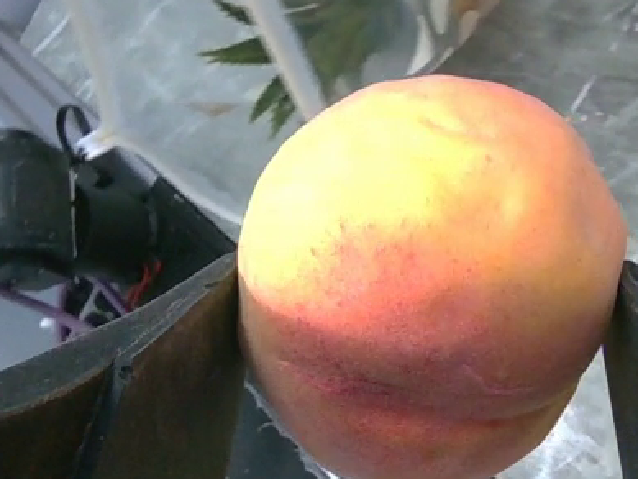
Comparing how far the spot at pixel (95, 225) and the spot at pixel (466, 187) are from the camera, the nearer is the spot at pixel (466, 187).
A straight line from the spot at pixel (515, 166) to the spot at pixel (35, 182) would be 396 mm long.
From where the picture was taken, the spot at pixel (530, 76) is about 403 mm away.
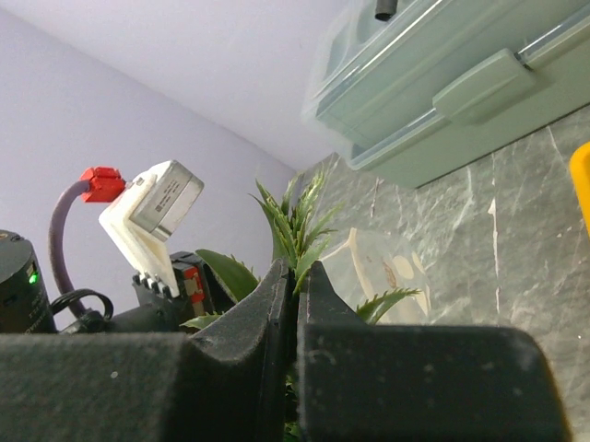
Comparing how far the spot at pixel (554, 139) and the spot at pixel (580, 195) are from the camera, the nearer is the spot at pixel (580, 195).
A straight line from the spot at pixel (355, 179) to the spot at pixel (554, 139) would be 380 mm long.
From where the picture was taken, the spot at pixel (569, 87) is about 388 mm away.
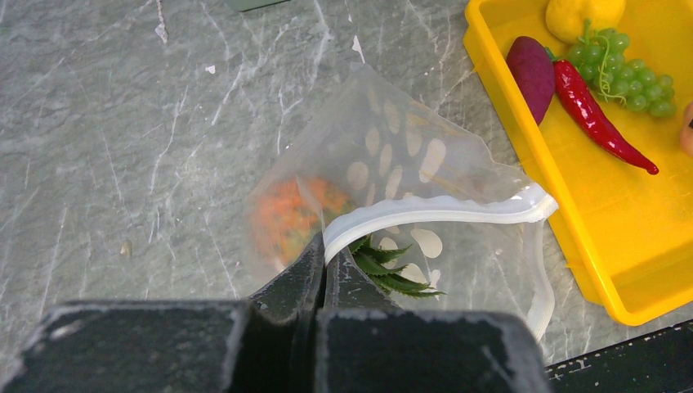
A straight line from the spot at pixel (552, 50) to the spot at pixel (87, 79) would be 566 mm long.
From where the picture was taken, the spot at pixel (37, 165) is about 395 mm away.
